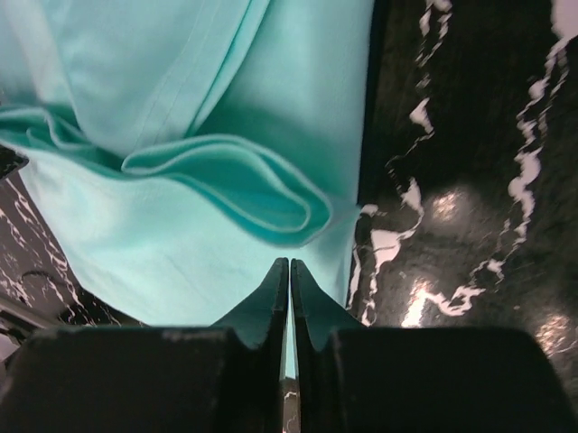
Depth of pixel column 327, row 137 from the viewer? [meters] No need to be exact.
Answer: I'd say 0.14 m.
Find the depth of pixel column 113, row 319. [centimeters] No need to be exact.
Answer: About 36 cm.
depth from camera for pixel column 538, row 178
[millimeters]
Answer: About 122 mm from the camera.
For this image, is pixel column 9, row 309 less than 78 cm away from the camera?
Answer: Yes.
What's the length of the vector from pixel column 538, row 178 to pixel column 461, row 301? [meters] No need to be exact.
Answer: Estimated: 0.07 m.
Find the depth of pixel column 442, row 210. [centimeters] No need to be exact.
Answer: Depth: 14 cm.
